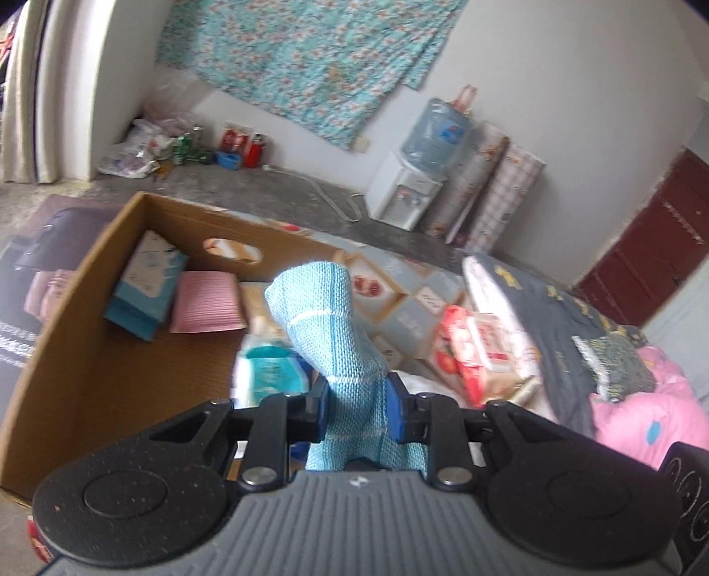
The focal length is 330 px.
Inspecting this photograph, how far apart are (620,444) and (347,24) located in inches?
74.72

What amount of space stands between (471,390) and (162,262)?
1.651 ft

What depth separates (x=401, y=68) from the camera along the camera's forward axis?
138.2 centimetres

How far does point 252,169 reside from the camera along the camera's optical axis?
5.389ft

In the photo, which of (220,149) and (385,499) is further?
(220,149)

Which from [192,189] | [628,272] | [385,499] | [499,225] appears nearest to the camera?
[385,499]

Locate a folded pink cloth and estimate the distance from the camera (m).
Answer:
[206, 301], 0.382 m

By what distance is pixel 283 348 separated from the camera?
1.226ft

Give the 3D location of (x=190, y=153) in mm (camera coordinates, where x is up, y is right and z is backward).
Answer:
(785, -870, -1435)

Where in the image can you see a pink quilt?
[642, 412]

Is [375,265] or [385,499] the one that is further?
[375,265]

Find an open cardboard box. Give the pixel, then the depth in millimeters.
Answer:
[111, 239], 284 millimeters

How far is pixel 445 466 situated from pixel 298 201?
5.479 feet

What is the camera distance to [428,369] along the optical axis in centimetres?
53.0

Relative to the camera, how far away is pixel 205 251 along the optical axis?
41.1 cm

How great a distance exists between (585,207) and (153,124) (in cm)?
288.5

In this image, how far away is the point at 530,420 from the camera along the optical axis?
79mm

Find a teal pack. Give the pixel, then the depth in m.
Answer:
(270, 372), 0.334 m

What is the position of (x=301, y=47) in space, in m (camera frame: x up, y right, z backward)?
(1.262, -0.281, -1.255)

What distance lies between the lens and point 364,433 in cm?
13.3

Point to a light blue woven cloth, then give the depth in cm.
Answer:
[328,337], 13.9 cm

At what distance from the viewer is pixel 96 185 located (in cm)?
106.6

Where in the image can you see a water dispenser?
(407, 200)
